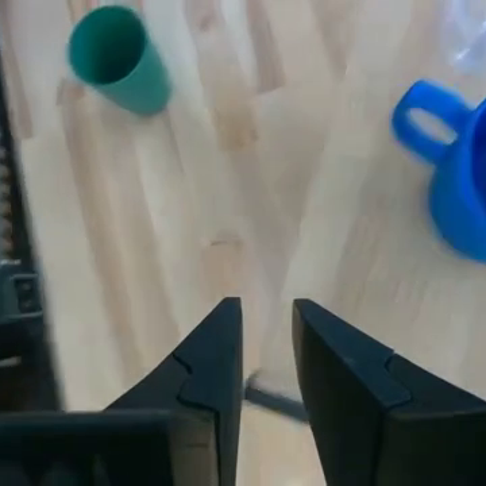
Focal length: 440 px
If the robot picked up the green cup, it would carry it to the handle by moving it to the right in the frame.
Against the handle, in depth from the camera, the green cup is farther.
